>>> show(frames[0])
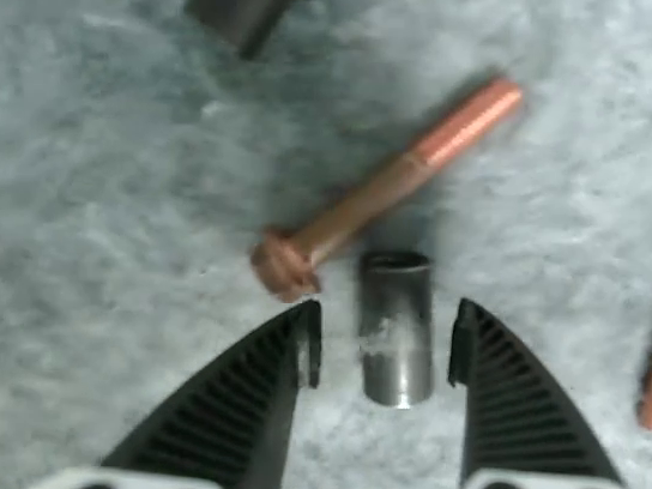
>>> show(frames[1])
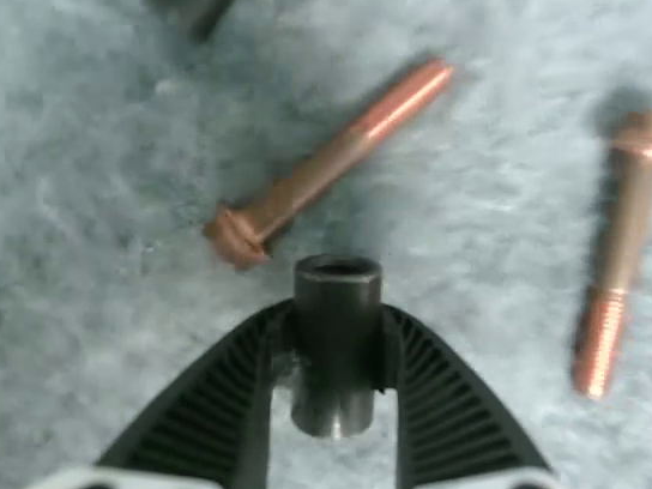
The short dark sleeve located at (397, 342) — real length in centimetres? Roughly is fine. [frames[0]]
Roughly 4 cm

